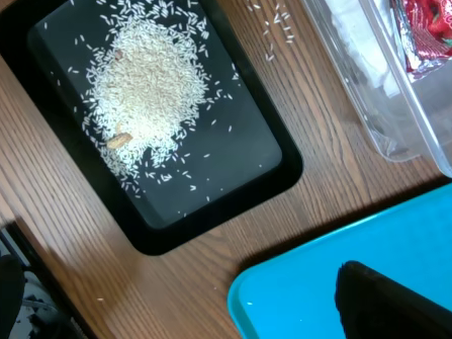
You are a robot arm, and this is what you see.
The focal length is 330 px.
the teal tray seen at (430,242) along-axis offset from fingertips ... 8 in.
the teal tray seen at (430,242) horizontal offset from tool tip ... Right: 11 in.
